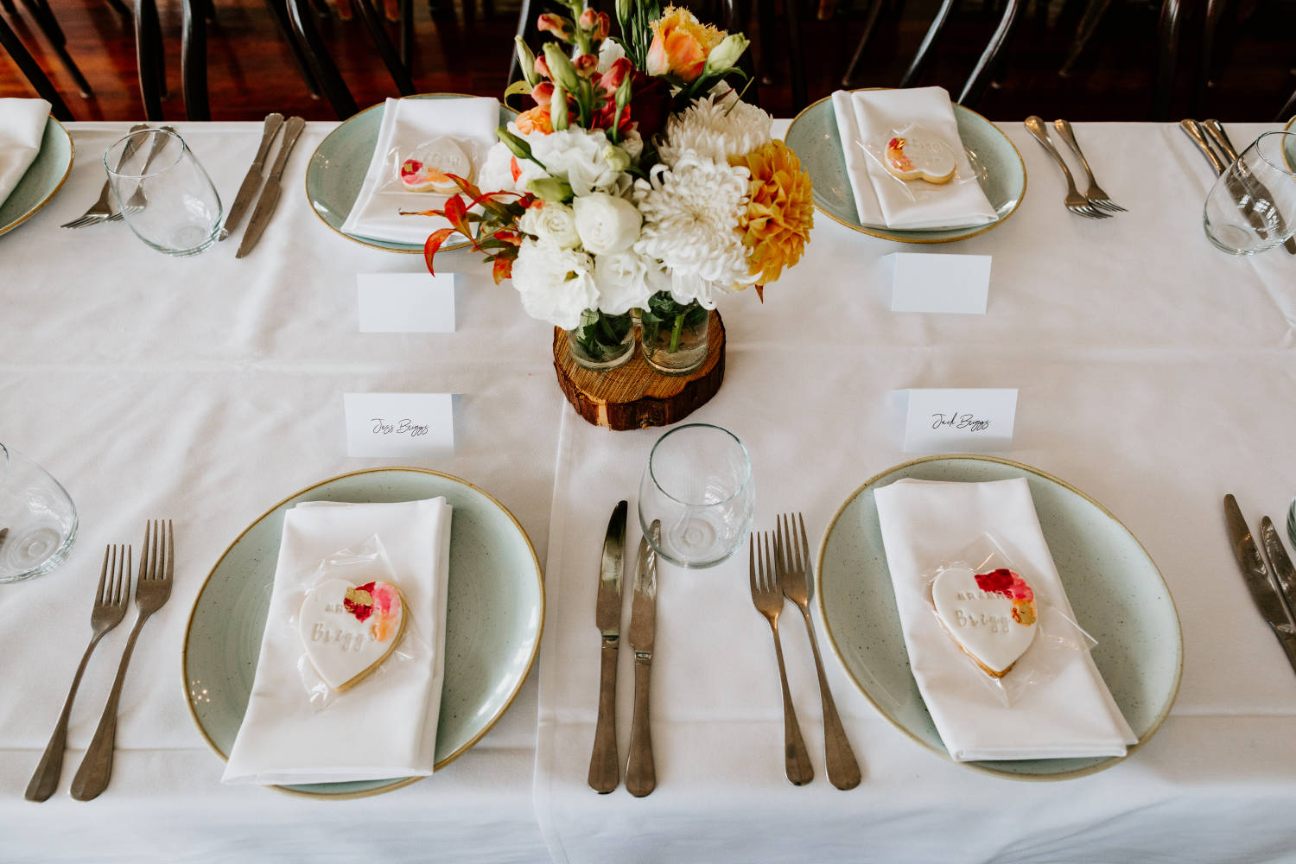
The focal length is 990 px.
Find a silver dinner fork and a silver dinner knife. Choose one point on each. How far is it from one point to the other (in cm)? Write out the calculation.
Silver dinner fork: at (145, 605), depth ≈ 75.0 cm
Silver dinner knife: at (609, 651), depth ≈ 72.3 cm
Difference across the image ≈ 35.3 cm
Depth difference = 75.0 − 72.3 = 2.7 cm
Total distance = √(difference across the image² + depth difference²) = √(35.3² + 2.7²) = 35.4 cm
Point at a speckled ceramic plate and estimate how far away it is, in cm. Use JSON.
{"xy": [1081, 568], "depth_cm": 75.1}
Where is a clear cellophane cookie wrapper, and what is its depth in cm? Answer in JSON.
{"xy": [1000, 619], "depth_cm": 69.6}
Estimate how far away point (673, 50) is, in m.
0.606
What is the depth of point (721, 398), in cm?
88.7
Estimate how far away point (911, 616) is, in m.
0.711
